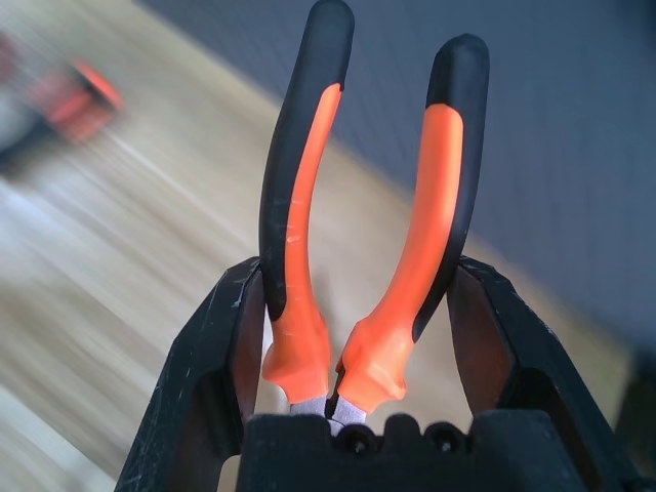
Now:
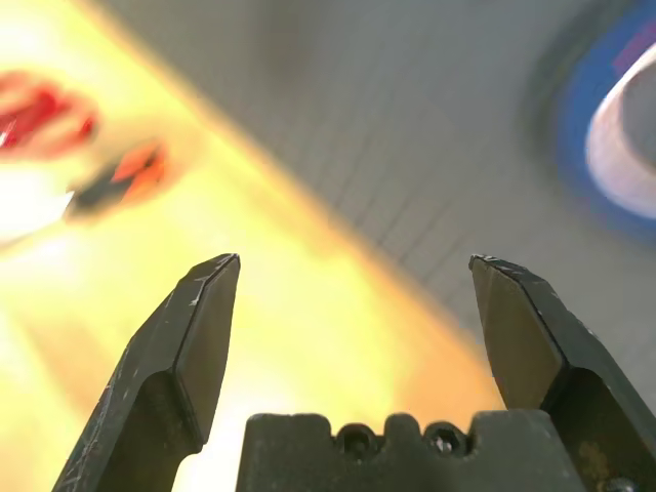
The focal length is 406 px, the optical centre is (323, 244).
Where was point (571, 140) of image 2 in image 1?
out of view
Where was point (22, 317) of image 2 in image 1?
out of view
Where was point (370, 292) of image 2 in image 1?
[381, 194]
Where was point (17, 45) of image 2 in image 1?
out of view
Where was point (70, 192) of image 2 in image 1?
out of view
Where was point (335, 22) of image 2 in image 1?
out of view
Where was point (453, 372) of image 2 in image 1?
hidden
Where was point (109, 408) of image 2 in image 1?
on the gripper
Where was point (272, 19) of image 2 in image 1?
out of view
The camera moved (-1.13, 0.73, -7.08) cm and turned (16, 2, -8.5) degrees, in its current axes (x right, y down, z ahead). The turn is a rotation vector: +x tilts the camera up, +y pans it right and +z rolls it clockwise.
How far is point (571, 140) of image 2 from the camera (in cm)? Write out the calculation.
In image 1: out of view, so can't triangulate
Depth ≈ 19.7 cm
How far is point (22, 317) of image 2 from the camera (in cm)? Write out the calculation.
In image 1: out of view, so can't triangulate
Depth ≈ 25.5 cm
